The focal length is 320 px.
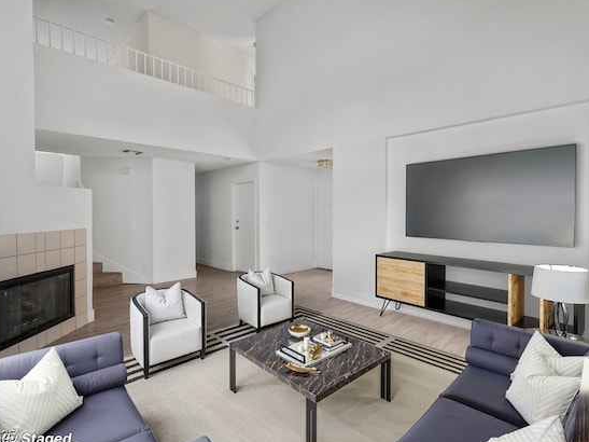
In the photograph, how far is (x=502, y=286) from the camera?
3.60 meters

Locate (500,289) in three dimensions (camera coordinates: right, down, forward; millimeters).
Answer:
(2347, 779, 3587)

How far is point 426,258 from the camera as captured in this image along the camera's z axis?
393cm

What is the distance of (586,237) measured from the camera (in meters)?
3.01

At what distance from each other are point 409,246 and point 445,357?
1.65 meters

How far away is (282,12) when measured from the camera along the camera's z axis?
592 cm

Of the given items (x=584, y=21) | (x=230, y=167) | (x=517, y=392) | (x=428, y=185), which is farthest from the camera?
(x=230, y=167)

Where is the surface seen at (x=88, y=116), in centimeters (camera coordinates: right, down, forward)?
(-276, -140, 430)

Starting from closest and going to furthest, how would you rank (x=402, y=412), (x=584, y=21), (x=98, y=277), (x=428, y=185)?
(x=402, y=412), (x=584, y=21), (x=428, y=185), (x=98, y=277)

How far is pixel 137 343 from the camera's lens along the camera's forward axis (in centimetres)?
281

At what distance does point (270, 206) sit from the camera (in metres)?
6.68

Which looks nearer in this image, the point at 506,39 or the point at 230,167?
the point at 506,39

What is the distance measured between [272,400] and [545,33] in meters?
4.22

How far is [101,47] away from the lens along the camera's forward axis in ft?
23.7

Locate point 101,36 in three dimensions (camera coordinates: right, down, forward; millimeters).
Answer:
(-4054, -3890, 6717)

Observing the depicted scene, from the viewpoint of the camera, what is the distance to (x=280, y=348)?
243 cm

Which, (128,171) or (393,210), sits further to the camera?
(128,171)

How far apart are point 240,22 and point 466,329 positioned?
6769 mm

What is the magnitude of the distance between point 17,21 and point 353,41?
398 centimetres

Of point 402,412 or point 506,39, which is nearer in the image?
point 402,412

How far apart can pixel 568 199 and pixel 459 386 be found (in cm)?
233

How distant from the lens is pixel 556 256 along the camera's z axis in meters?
3.19

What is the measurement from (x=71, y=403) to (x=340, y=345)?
169 centimetres
